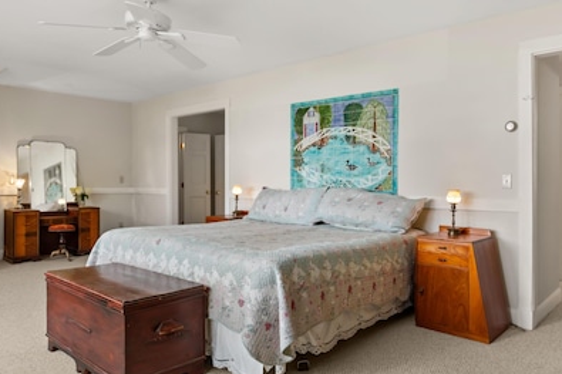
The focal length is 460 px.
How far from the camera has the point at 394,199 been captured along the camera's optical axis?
3.91 m

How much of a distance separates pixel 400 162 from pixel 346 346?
6.17 feet

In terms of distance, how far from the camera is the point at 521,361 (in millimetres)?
2730

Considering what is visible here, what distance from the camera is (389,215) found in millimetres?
3763

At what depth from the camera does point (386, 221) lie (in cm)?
374

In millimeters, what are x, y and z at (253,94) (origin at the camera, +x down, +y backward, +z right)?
(-1117, -5593, -318)

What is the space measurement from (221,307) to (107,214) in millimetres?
5429

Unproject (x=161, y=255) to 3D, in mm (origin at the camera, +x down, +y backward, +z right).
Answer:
(451, -3063, -783)

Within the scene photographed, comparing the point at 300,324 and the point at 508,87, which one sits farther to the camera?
the point at 508,87

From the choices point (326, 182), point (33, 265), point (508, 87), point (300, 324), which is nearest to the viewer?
point (300, 324)

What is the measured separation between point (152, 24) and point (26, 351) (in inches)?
89.2

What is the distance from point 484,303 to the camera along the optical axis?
3084mm

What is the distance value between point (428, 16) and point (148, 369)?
321cm

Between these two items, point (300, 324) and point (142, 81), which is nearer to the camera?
point (300, 324)

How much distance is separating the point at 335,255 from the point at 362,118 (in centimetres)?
203

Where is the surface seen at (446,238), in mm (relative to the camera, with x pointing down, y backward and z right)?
(386, -3419, 1247)

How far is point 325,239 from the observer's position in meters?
3.31

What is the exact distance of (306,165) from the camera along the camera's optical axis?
4.99 m

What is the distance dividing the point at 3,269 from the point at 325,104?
4333 millimetres

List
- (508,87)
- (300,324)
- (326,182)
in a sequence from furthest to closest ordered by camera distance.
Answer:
(326,182) → (508,87) → (300,324)

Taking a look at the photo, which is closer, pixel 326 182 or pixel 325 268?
pixel 325 268

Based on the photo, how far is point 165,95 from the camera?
7003 mm

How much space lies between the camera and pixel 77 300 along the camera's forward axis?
2.63m
